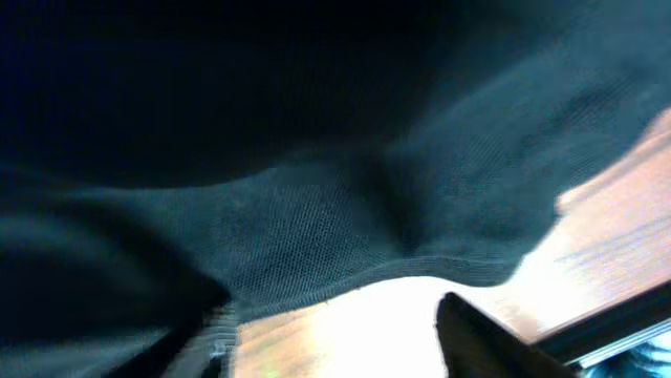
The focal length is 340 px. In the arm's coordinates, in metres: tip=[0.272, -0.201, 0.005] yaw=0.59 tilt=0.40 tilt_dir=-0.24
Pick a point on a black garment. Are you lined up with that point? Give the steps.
Black garment: at (271, 153)
Where the gripper would land: (324, 277)
Gap right in the image ≈ -0.010 m
Gap up in the image ≈ 0.046 m
Image right, in the arm's axes = (cos(yaw), sin(yaw)) = (cos(0.59), sin(0.59)) = (0.831, 0.556)
Image up, in the arm's axes = (-sin(yaw), cos(yaw)) = (-0.556, 0.831)
Move = gap right × image right + gap up × image up = -0.010 × (0.831, 0.556) + 0.046 × (-0.556, 0.831) = (-0.034, 0.033) m
New position = tip + move = (0.272, -0.201) + (-0.034, 0.033) = (0.238, -0.168) m
Length of the move = √((-0.034)² + 0.033²) = 0.047 m
Lined up (within 0.02 m)? 0.047 ≥ 0.02, so no
